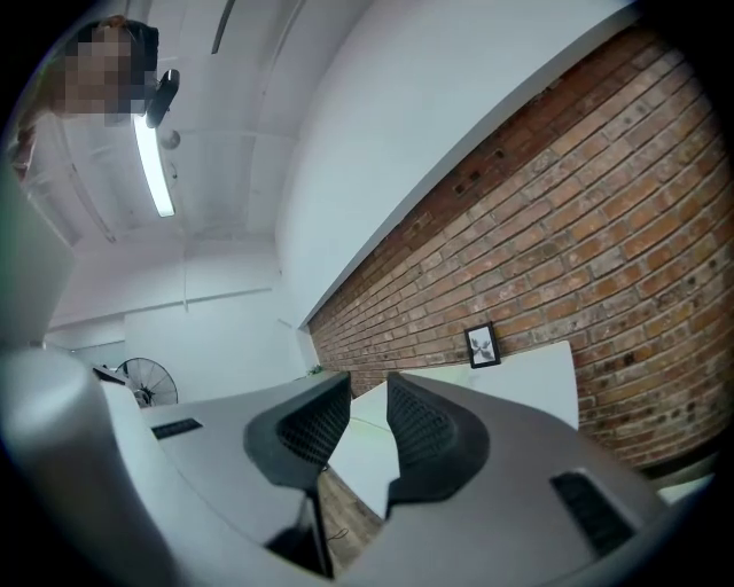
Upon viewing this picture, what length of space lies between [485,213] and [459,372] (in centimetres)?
58.6

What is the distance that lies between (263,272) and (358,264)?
2108 millimetres

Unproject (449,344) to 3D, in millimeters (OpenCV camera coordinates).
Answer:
(353, 238, 692)

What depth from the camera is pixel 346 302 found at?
134.5 centimetres

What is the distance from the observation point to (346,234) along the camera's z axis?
0.941 metres

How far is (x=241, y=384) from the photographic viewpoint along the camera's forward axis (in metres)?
1.703

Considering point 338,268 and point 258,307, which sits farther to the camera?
point 258,307

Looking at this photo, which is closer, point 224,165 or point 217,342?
point 224,165

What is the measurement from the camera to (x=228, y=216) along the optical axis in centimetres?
201.6

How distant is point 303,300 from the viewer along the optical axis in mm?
1802

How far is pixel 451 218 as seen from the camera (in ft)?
1.995

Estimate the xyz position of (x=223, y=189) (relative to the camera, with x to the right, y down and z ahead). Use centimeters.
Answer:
(-181.4, -125.8, 161.6)

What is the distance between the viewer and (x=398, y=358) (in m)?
0.957

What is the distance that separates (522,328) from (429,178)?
60.5 centimetres

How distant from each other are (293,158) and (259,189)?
0.655 m

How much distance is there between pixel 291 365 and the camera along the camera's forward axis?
210.4 cm

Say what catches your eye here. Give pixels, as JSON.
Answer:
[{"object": "ceiling tube", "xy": [153, 167]}]

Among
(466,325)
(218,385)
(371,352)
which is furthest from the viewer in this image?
(218,385)
